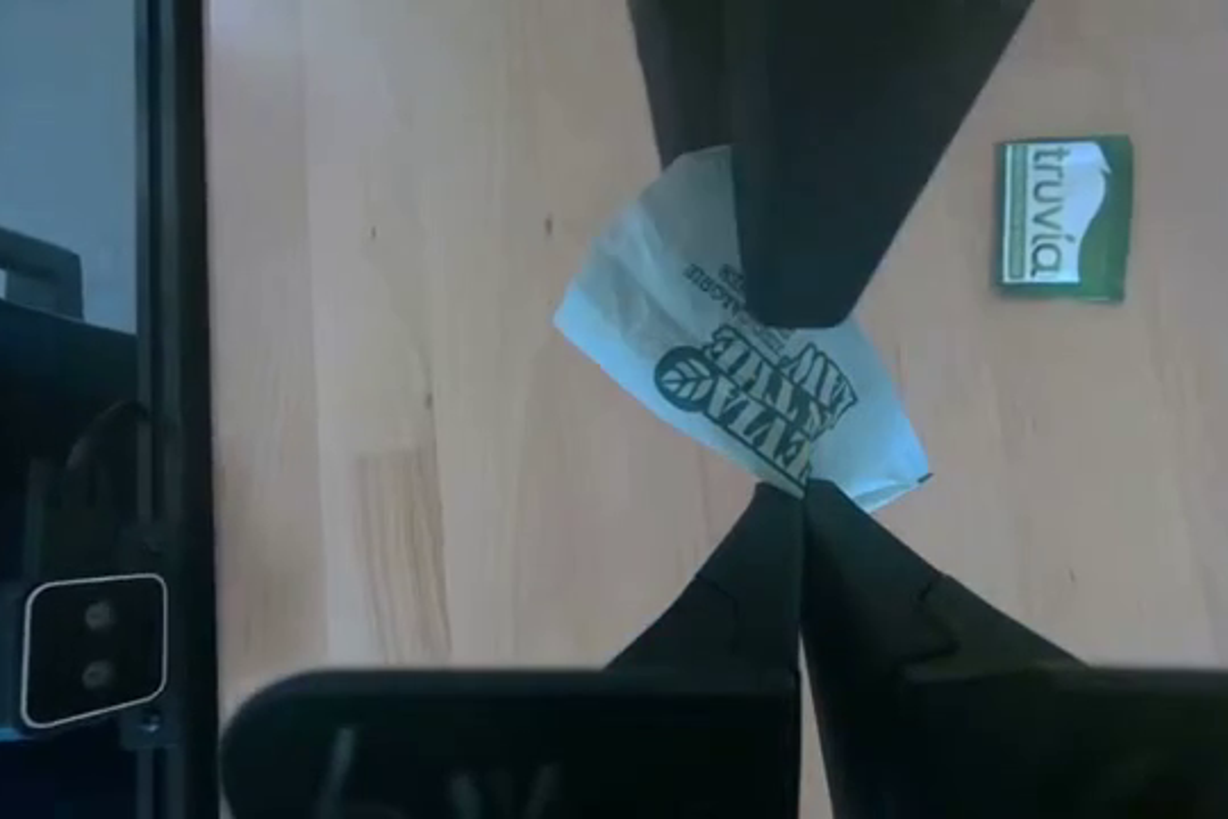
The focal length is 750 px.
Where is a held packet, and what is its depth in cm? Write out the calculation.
Pixel: (765, 399)
Edge pixels: (623, 214), (823, 479)
Apparent span = √((823 − 623)² + (479 − 214)²) = 332 px
Actual span ≈ 4.6 cm
Distance from the camera = focal length × actual span ÷ apparent span = 750 × 4.6 ÷ 332 = 10.4 cm
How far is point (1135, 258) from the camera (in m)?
0.227
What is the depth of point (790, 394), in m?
0.103
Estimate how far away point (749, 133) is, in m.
0.080
